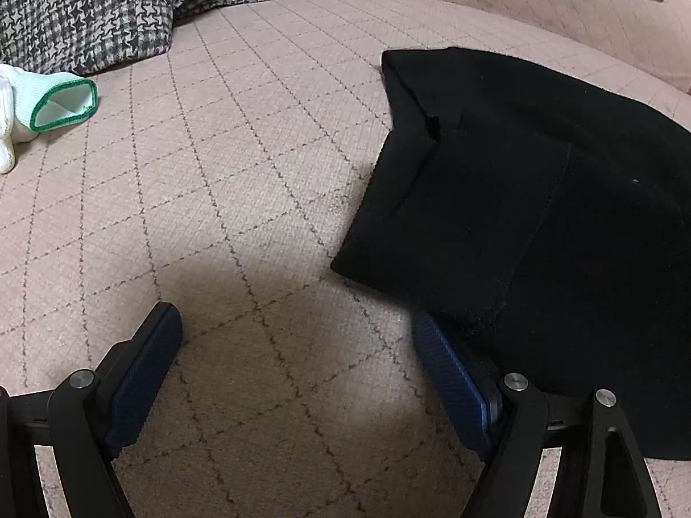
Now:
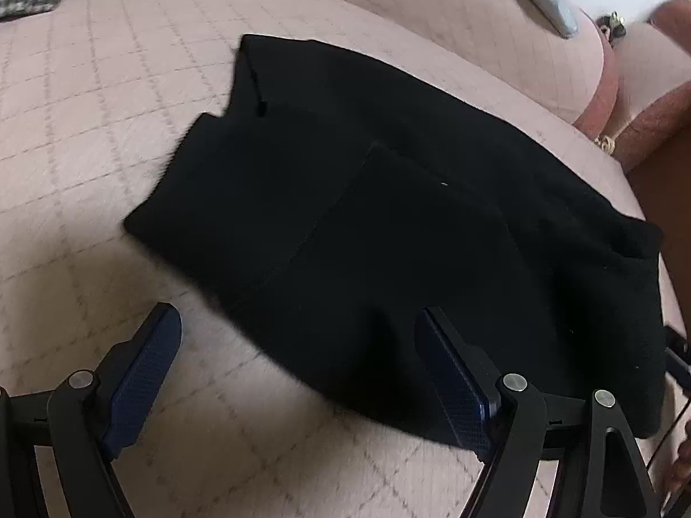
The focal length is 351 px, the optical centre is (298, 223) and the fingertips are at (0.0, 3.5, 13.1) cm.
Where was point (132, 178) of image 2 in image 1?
[315, 215]
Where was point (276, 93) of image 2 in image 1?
[438, 105]
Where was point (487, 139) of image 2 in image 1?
[633, 124]
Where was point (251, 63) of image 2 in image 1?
[401, 79]
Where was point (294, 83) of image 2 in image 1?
[451, 92]
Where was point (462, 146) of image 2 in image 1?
[618, 135]
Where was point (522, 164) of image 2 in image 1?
[670, 145]
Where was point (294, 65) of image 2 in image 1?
[444, 75]
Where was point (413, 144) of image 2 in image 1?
[579, 140]
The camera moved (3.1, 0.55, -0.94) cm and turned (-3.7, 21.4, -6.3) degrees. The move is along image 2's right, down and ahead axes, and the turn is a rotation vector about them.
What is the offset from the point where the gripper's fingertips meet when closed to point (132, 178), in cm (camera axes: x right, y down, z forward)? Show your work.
In image 1: (315, 215)
Lens distortion: too large to triangulate
Depth ≈ 14.8 cm
Right of the camera ≈ -7.6 cm
Down from the camera ≈ -2.1 cm
From the fingertips = (right, down, depth) - fingertips = (-7.6, -2.1, 14.8) - (0.0, 3.5, 13.1) = (-7.6, -5.6, 1.7) cm
Would closing now pinch that exact spot? no
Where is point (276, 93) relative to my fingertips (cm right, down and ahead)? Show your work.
In image 1: (438, 105)
Lens distortion: too large to triangulate
Depth ≈ 20.4 cm
Right of the camera ≈ -1.4 cm
Down from the camera ≈ -7.9 cm
From the fingertips = (right, down, depth) - fingertips = (-1.4, -7.9, 20.4) - (0.0, 3.5, 13.1) = (-1.4, -11.4, 7.3) cm
Would closing now pinch that exact spot? no
